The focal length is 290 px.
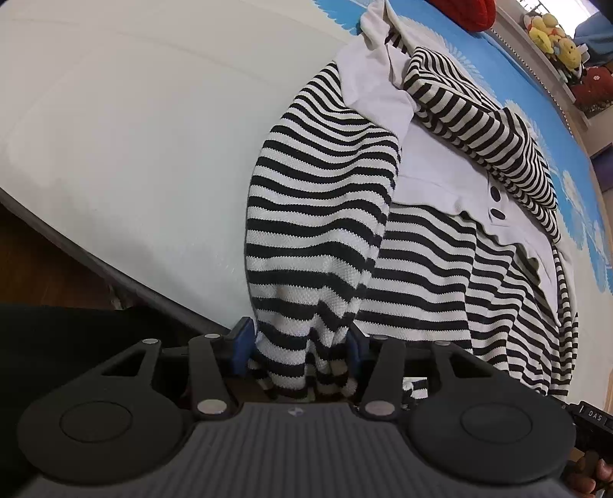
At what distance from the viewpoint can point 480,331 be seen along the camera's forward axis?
216 millimetres

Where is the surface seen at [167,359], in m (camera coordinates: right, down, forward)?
(-0.044, 0.035, 0.082)

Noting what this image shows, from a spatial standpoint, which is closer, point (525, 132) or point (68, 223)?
point (68, 223)

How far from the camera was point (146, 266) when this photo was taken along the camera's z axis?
0.155 m

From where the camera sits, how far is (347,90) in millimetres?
234

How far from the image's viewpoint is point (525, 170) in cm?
24.3

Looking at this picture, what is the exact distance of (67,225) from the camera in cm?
14.3

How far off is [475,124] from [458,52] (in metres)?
0.401

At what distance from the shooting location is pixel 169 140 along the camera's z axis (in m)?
0.179

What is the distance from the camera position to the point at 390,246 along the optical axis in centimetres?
19.6

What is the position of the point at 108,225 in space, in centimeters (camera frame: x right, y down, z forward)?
(-12.3, -1.8, 15.3)

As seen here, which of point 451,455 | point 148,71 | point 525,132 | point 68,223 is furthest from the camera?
point 525,132

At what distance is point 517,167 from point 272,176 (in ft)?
0.914

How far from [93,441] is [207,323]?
119mm

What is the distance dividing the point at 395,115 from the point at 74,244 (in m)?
0.278

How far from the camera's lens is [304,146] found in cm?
19.6

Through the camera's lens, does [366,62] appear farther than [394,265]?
Yes

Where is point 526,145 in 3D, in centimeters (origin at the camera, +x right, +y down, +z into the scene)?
(25.9, -12.5, 23.1)

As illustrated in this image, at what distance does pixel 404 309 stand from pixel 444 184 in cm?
13.5

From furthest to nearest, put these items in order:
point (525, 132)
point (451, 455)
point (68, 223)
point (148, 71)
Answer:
point (525, 132), point (148, 71), point (68, 223), point (451, 455)

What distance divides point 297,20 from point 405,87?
163 millimetres

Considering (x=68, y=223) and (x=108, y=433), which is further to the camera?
(x=68, y=223)

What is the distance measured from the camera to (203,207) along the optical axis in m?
0.176
